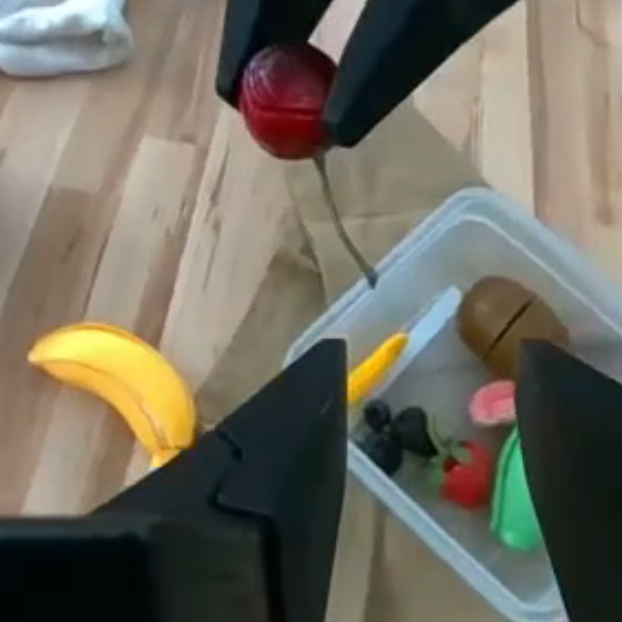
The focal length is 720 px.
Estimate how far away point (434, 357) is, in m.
0.419
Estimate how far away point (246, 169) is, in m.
0.471
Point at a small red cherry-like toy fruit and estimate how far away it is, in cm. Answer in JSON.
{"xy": [288, 78], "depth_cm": 14.4}
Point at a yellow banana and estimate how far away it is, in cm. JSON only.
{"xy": [91, 355], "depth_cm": 36.1}
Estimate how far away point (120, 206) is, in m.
0.439
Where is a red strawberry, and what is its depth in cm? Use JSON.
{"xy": [470, 465], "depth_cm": 37.3}
